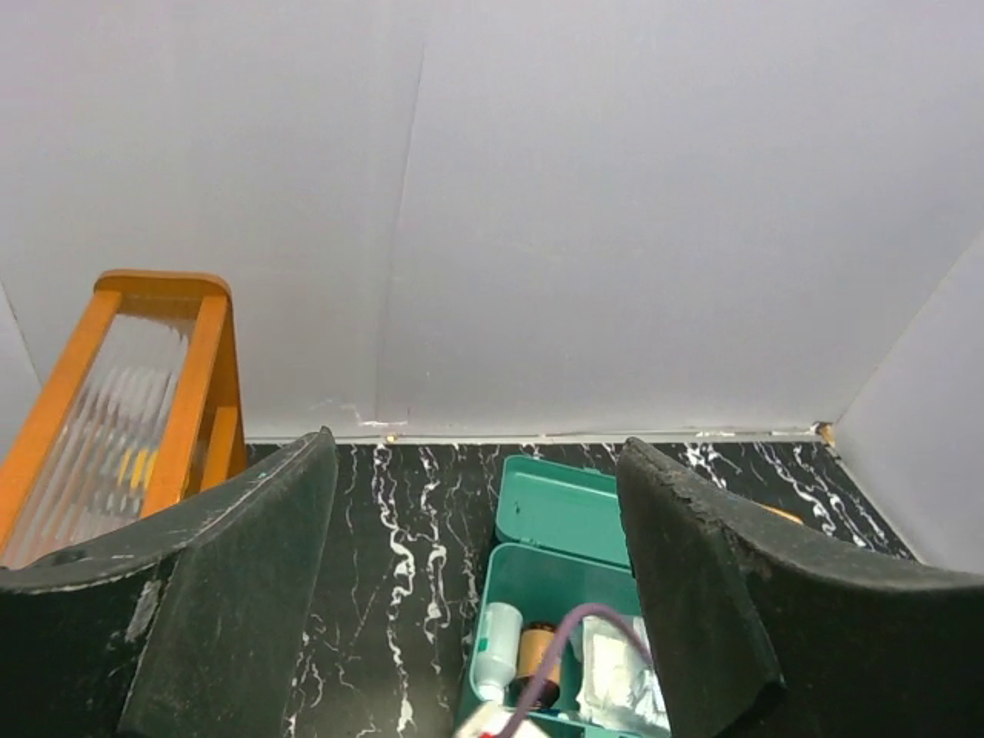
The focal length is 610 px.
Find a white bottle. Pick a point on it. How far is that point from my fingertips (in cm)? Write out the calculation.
Where the fingertips would meet: at (473, 450), depth ≈ 14.9 cm
White bottle: at (492, 648), depth ≈ 57.8 cm
Forward = object depth - fingertip depth = 57.8 - 14.9 = 42.9 cm
Right of the fingertips ≈ 1.3 cm
Down from the fingertips ≈ 24.5 cm
Straight-line distance = sqrt(forward^2 + right^2 + down^2) = sqrt(42.9^2 + 1.3^2 + 24.5^2) = 49.4 cm
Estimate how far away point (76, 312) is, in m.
0.673
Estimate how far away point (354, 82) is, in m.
0.586
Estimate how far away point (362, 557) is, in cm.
68.3
